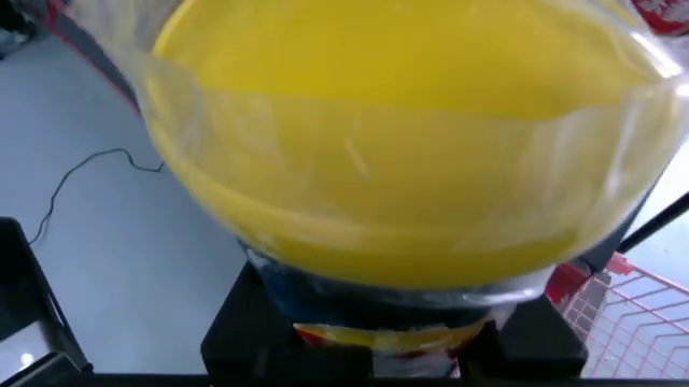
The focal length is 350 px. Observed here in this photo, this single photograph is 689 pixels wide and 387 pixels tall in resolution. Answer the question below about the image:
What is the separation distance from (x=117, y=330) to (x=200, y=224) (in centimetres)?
44.4

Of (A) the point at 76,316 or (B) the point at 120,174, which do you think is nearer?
(A) the point at 76,316

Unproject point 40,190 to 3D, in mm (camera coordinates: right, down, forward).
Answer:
(-1327, -22, 1567)

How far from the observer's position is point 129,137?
1643mm

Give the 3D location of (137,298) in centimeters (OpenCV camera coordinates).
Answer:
(-73.1, 36.6, 127.0)

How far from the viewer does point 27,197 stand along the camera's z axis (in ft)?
5.11

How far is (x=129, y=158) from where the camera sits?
1584 mm

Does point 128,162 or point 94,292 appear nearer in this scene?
point 94,292

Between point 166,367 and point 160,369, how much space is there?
17mm

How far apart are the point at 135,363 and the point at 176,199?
0.60 metres

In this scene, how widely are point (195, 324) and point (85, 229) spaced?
2.182 feet

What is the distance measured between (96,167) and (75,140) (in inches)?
9.12

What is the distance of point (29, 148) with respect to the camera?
169.9 centimetres

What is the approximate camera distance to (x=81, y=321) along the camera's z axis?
1256mm

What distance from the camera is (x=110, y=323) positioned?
4.071ft

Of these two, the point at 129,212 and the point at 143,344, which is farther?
the point at 129,212

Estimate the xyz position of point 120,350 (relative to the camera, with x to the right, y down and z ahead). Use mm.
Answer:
(-742, 519, 1191)

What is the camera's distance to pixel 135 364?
1.16 meters

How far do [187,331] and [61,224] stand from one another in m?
0.78

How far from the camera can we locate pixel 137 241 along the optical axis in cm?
137.8

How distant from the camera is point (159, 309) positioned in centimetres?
124.0
